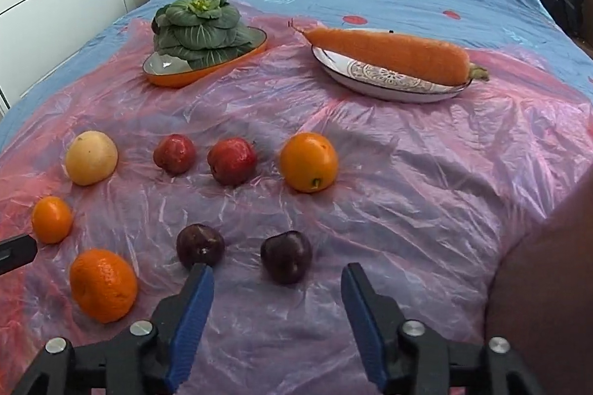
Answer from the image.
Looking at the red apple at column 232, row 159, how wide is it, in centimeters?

Maybe 3.4 centimeters.

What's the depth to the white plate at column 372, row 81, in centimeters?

Depth: 27.5 centimeters.

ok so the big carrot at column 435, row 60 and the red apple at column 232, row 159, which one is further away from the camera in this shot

The big carrot lies farther out.

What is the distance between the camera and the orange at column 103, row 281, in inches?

It's 5.8 inches away.

